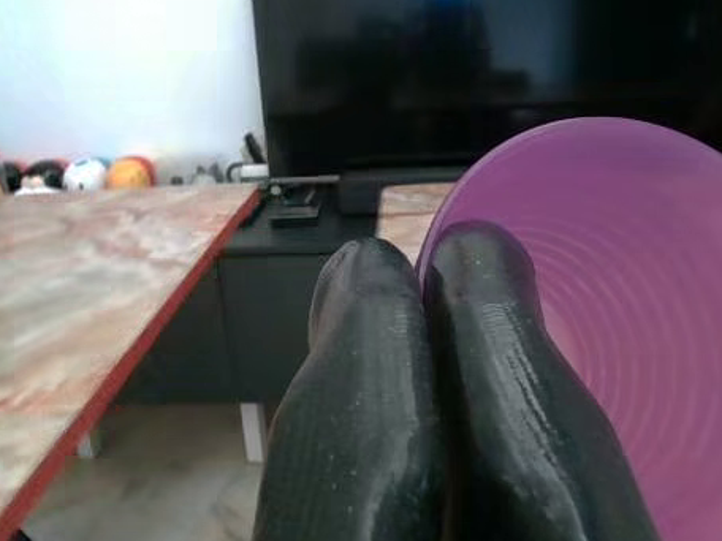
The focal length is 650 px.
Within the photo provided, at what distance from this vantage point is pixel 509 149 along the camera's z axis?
0.112 meters

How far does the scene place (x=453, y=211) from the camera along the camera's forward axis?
0.111 m

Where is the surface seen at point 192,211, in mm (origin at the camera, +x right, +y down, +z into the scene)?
(-227, -81, 869)

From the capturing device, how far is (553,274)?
5.69 inches

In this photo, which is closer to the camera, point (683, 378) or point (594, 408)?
point (594, 408)

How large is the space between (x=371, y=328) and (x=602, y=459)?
26 mm

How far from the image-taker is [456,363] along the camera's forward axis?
0.231ft

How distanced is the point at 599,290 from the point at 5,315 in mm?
586

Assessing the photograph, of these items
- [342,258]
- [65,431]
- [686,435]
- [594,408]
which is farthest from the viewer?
[65,431]

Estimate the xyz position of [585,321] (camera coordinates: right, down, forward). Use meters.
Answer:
(0.051, 0.012, 0.147)

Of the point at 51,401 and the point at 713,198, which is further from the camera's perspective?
the point at 51,401

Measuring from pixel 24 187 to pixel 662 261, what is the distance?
1573mm

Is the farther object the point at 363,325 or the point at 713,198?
the point at 713,198

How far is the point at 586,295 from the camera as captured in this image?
5.70 inches

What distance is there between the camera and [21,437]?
41.5cm

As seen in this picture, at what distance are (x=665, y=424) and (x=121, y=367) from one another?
44.3 cm

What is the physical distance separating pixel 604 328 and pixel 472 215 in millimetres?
48

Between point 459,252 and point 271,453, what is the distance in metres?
0.040

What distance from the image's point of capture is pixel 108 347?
1.703 feet

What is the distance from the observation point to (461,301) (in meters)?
0.079

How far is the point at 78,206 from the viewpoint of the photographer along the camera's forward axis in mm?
935

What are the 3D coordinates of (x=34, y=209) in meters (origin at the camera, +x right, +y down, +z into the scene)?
(-0.473, -0.089, 0.935)

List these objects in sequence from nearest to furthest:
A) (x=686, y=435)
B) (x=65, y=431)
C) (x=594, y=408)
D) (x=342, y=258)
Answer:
(x=594, y=408)
(x=342, y=258)
(x=686, y=435)
(x=65, y=431)
